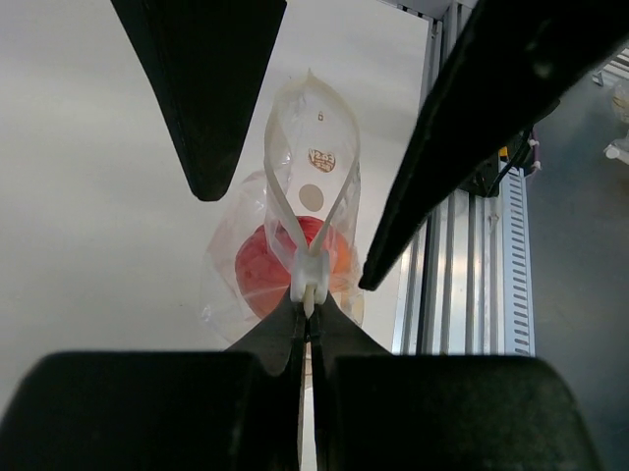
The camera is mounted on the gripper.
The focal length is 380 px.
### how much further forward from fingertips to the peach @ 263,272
Approximately 29 millimeters.

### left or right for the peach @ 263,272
Left.

